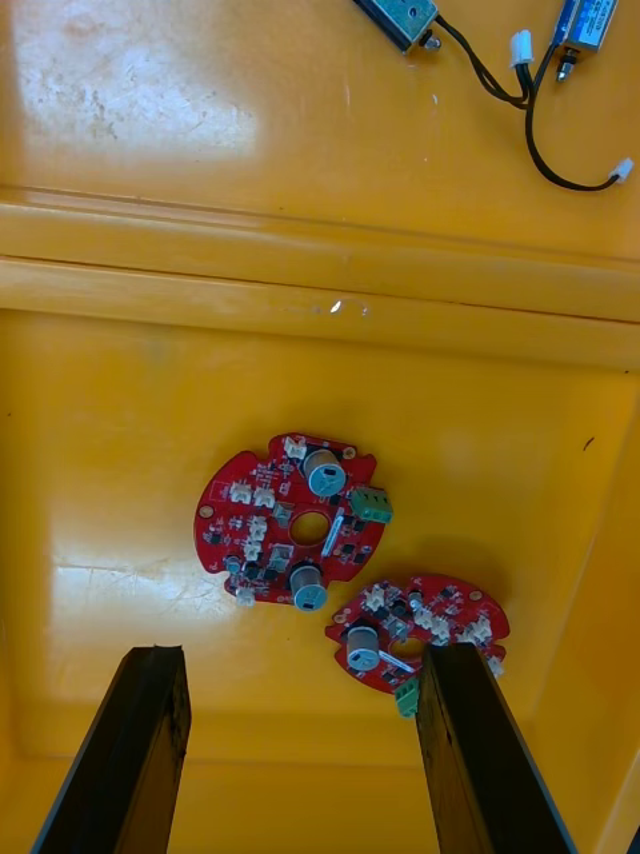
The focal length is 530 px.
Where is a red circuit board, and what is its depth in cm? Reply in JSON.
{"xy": [463, 609], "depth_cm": 25.6}
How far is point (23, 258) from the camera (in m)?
0.165
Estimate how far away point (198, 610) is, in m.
0.270
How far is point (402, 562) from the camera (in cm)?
26.5
